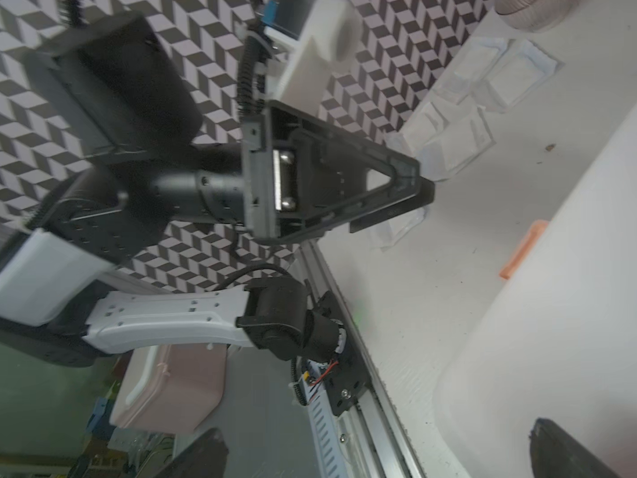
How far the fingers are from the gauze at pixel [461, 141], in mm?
442 mm, roughly.
